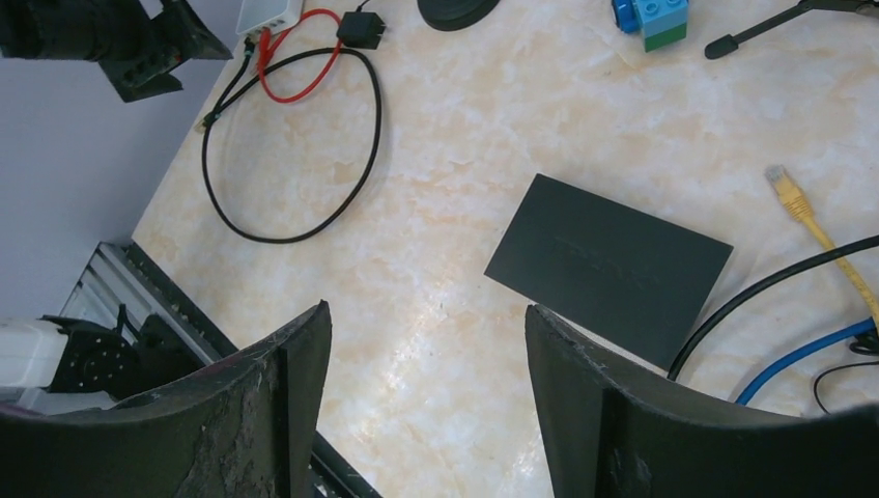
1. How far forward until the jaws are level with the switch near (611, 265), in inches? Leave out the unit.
5.2
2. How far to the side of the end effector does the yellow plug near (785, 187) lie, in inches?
right by 9.9
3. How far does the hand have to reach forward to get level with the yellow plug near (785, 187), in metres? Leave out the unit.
0.159
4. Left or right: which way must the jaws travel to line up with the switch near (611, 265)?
right
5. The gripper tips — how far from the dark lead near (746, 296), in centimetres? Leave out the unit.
26.2
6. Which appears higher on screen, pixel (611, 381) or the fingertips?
the fingertips
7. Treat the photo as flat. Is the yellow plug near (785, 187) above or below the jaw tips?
above
